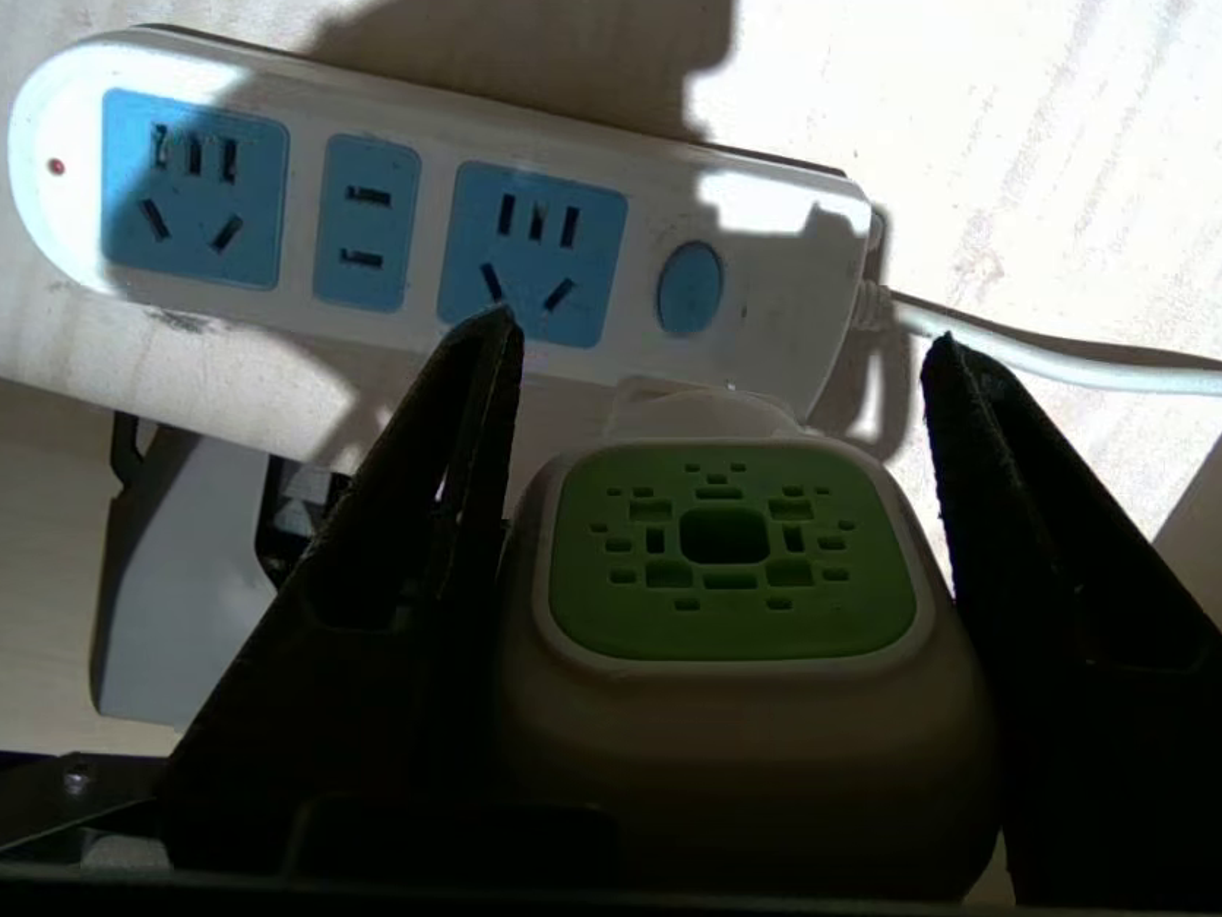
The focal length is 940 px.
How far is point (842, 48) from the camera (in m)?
0.205
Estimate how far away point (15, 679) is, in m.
1.272
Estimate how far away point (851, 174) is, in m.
0.216
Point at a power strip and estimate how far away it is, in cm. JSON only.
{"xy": [262, 187], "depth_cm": 18.0}
